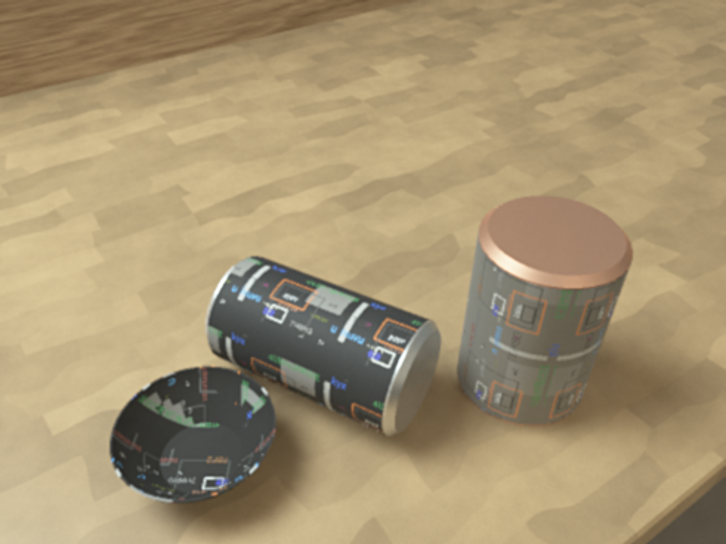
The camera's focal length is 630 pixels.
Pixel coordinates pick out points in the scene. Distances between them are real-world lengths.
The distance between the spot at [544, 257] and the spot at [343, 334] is 106 mm.
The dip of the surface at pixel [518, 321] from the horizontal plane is 90 degrees.
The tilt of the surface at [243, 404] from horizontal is 52 degrees.
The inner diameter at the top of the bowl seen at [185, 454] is 81 mm.
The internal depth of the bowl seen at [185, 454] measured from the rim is 26 mm.
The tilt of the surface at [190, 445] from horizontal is 0 degrees.
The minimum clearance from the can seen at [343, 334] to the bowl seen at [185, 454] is 6 mm.
